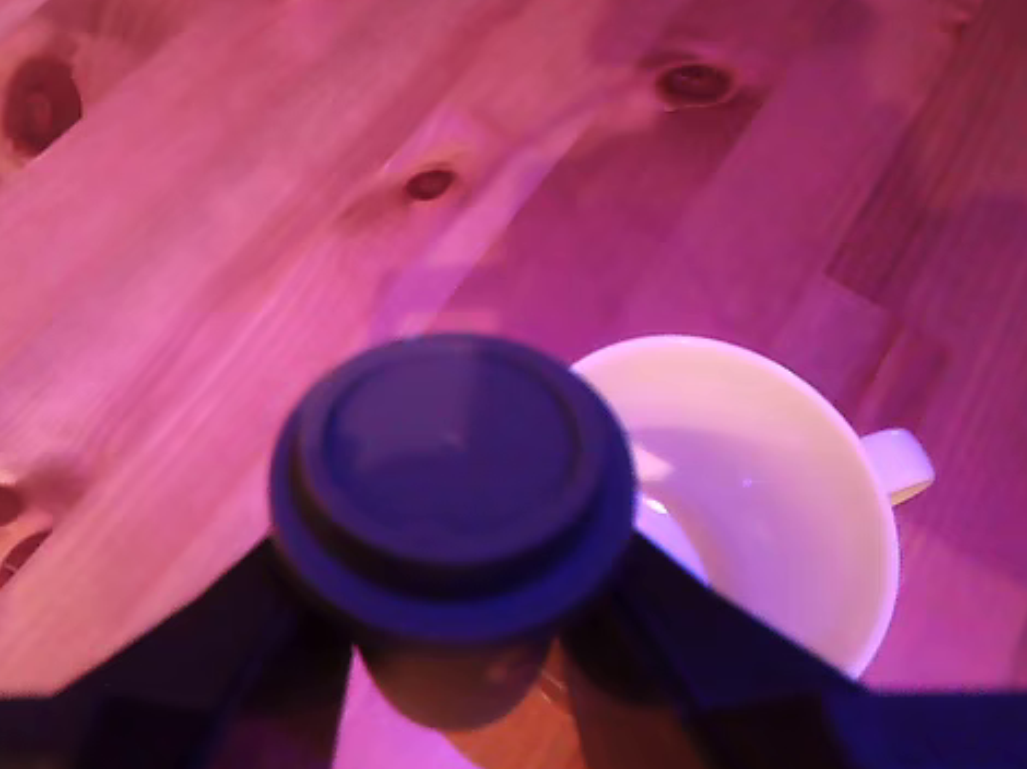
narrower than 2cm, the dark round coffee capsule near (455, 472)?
no
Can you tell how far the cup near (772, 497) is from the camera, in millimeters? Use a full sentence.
The cup near (772, 497) lies at roughly 231mm from the camera.
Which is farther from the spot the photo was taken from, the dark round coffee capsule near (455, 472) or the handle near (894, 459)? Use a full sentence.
Of the two, the dark round coffee capsule near (455, 472) and the handle near (894, 459), the farther is the handle.
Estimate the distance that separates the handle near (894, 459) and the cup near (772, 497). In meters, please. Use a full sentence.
Measured point to point, the handle near (894, 459) and the cup near (772, 497) are 0.028m apart.
